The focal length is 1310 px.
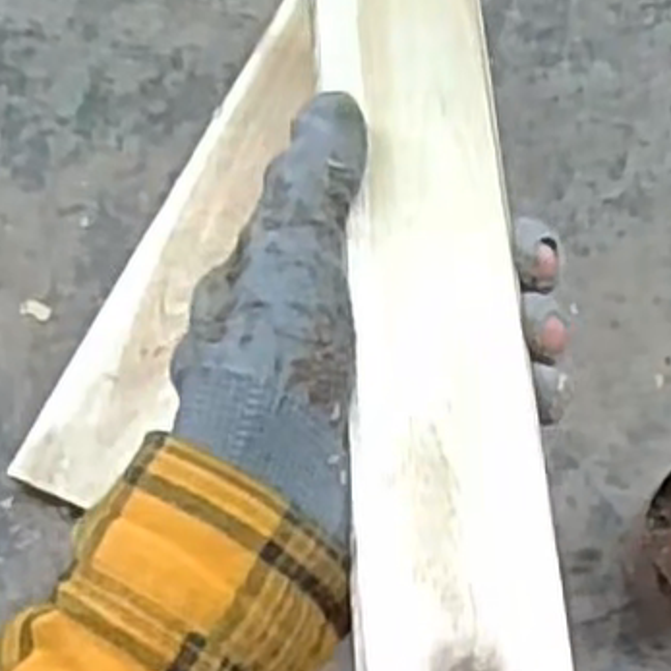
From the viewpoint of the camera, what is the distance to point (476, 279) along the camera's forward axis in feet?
1.138

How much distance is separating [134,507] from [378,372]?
69 millimetres

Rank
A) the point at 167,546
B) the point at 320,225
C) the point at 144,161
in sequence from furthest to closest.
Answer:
the point at 144,161
the point at 320,225
the point at 167,546

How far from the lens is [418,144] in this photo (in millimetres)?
360

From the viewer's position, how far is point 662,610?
477mm

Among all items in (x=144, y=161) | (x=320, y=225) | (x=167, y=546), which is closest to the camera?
(x=167, y=546)

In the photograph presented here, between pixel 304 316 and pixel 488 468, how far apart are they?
0.193ft

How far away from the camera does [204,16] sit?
580 millimetres

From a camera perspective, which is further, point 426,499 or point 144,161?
point 144,161

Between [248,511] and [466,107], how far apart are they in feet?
0.452

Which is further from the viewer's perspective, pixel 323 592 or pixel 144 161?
pixel 144 161

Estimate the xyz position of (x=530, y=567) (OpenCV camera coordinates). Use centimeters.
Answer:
(4.7, 5.6, 31.1)

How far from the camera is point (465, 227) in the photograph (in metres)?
0.353

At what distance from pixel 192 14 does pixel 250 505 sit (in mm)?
335

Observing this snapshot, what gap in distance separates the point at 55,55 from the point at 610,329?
0.262 meters

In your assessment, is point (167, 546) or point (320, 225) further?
point (320, 225)

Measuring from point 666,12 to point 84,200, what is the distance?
263mm

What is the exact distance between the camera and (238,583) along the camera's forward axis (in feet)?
0.975

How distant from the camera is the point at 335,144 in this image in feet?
1.108

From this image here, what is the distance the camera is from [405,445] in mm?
320

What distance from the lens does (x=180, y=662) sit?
292 mm

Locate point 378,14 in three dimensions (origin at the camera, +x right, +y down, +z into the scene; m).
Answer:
(0.012, -0.091, 0.378)

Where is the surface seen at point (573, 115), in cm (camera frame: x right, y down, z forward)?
(10.2, -9.4, 55.8)
